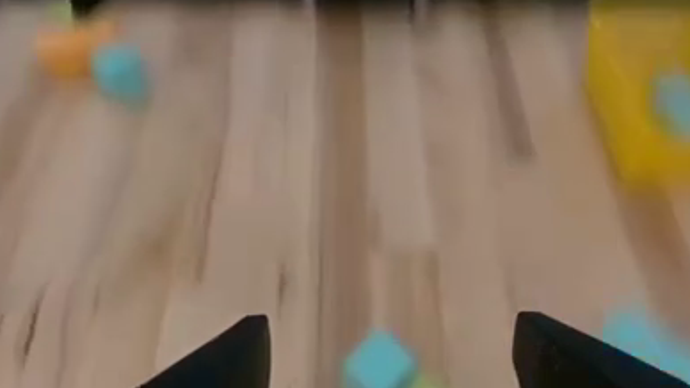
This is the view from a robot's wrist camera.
viewer distance to the spot at pixel (306, 0) (centimeters): 58.1
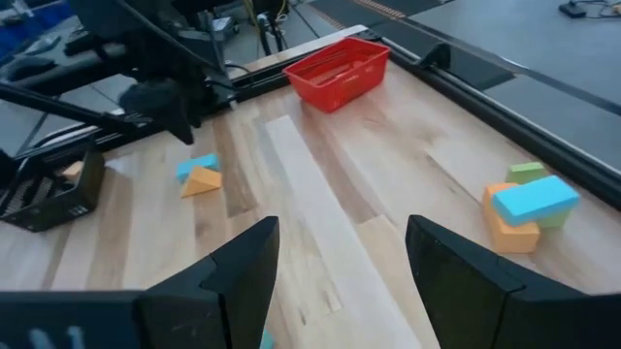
viewer distance to the spot at pixel (433, 128) (centimeters): 43.7
